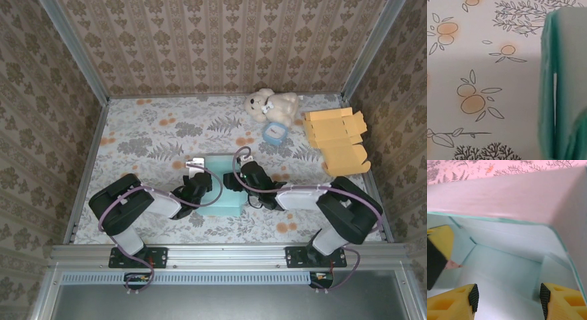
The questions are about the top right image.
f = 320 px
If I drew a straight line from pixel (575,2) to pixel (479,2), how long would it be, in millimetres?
Roughly 67mm.
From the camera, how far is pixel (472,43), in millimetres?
Roughly 200mm.
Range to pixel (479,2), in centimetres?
Roughly 22.4cm.
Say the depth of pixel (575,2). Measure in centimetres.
Roughly 22.2cm.
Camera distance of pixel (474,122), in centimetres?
Roughly 16.7cm.
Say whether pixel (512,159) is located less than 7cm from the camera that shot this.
No.
